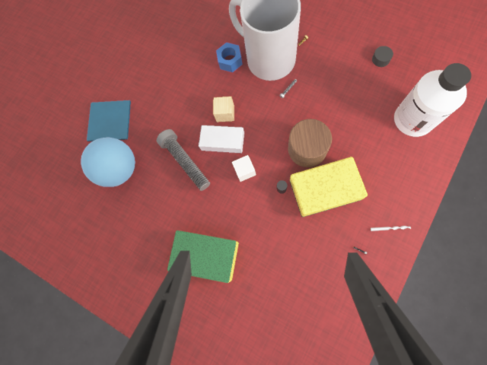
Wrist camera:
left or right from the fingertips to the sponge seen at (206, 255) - Left.
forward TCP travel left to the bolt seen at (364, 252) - 246 mm.
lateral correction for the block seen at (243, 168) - Left 15 mm.
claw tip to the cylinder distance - 321 mm.
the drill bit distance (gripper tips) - 357 mm.
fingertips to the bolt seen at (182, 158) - 358 mm.
